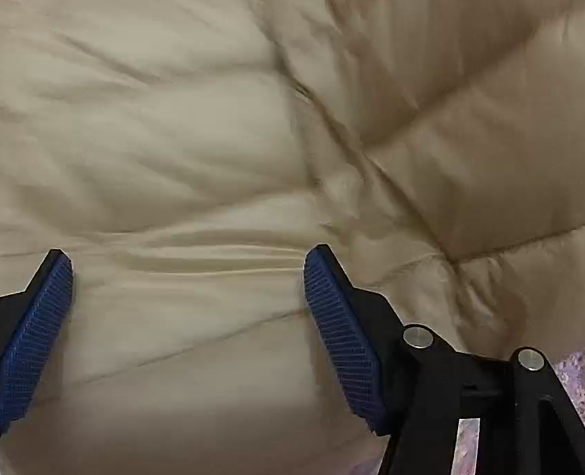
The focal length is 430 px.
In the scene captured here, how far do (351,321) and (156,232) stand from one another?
8.4 centimetres

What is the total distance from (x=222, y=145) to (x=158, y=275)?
0.191ft

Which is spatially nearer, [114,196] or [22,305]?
[22,305]

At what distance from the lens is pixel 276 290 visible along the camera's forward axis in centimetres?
14.8

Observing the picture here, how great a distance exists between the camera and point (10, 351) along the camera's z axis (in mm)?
70

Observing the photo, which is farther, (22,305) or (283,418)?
(283,418)

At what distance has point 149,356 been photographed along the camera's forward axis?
0.133 meters

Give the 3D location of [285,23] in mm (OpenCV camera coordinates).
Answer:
(0, -108, 196)

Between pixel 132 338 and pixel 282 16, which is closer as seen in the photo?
pixel 132 338

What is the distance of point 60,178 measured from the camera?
0.148 m

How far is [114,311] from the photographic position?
0.449 ft

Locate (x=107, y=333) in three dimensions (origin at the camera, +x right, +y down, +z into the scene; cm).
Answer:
(-6.1, 3.5, 13.4)

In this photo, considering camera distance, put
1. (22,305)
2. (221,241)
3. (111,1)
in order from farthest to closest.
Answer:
1. (111,1)
2. (221,241)
3. (22,305)

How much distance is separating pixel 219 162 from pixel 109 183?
0.144 feet

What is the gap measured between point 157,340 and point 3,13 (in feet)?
0.652

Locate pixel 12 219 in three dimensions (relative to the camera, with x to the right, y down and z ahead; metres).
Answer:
(-0.109, -0.003, 0.141)

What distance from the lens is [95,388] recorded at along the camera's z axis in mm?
129

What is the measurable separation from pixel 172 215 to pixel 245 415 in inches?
3.05

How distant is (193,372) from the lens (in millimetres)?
135

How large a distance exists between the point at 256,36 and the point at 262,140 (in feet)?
0.208

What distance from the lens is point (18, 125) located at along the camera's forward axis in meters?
0.151

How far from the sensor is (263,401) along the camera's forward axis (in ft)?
0.450

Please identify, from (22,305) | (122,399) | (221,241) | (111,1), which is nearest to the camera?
(22,305)
